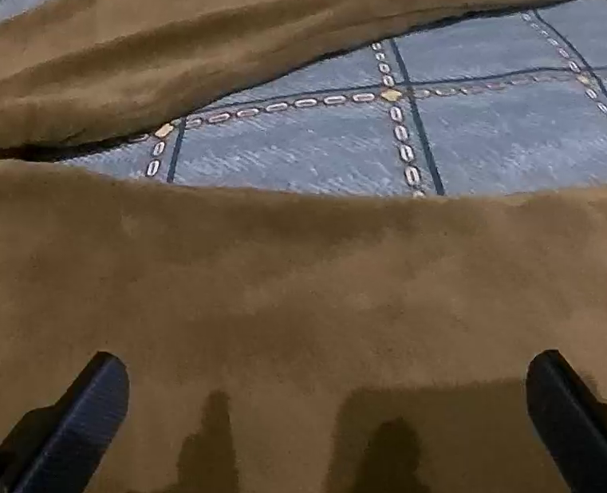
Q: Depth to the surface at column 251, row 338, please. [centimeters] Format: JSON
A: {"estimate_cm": 18.1}
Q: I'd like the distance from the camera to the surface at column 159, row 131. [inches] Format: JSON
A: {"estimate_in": 10.5}
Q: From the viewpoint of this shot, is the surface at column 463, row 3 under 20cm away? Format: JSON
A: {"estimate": false}
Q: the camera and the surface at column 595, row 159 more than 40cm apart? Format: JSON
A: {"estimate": false}
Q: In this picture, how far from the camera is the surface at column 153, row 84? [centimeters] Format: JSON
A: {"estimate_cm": 28.1}
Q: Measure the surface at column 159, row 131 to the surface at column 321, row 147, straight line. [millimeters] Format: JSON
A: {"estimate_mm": 94}
